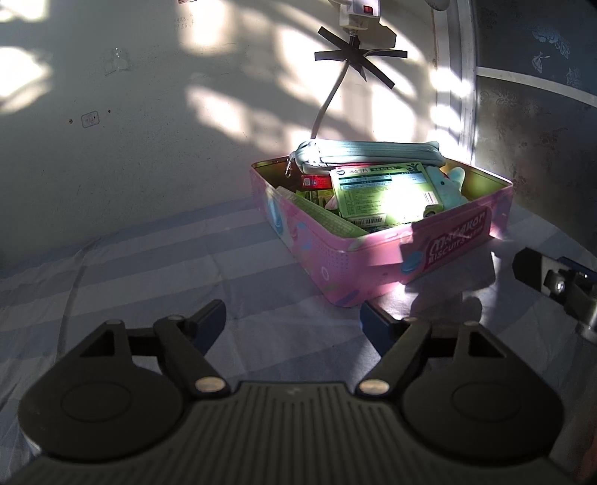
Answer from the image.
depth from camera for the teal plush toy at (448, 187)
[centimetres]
32.9cm

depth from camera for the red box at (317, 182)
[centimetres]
44.9cm

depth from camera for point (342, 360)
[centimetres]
19.7cm

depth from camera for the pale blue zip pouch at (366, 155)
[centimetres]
33.4cm

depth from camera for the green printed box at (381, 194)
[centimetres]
30.6cm

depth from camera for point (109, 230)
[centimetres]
44.6cm

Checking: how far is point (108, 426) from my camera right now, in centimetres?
4.0cm

